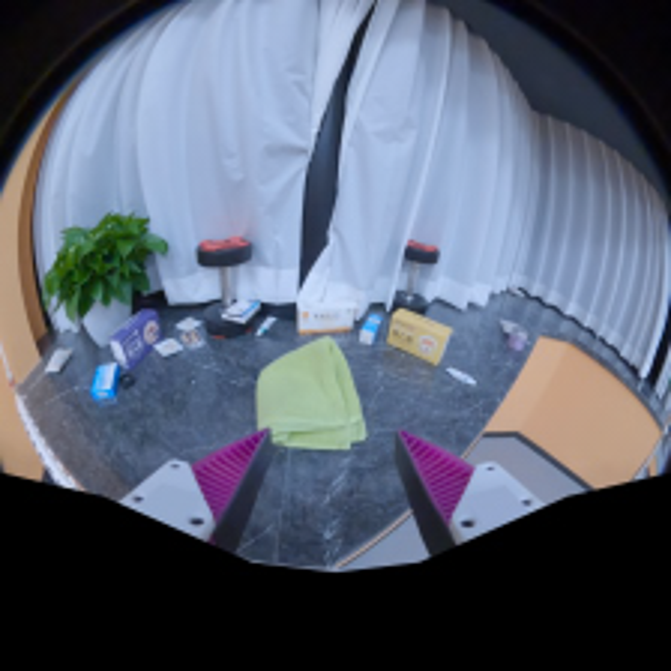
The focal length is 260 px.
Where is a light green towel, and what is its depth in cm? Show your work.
Pixel: (310, 396)
Endpoints: (311, 342), (311, 447)
Apparent span = 447 − 342 = 105 px
Actual span ≈ 20.0 cm
Depth = focal length × actual span ÷ apparent span = 260 × 20.0 ÷ 105 = 49.5 cm
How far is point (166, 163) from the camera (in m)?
0.461
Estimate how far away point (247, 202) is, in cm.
59.8
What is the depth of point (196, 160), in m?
0.498
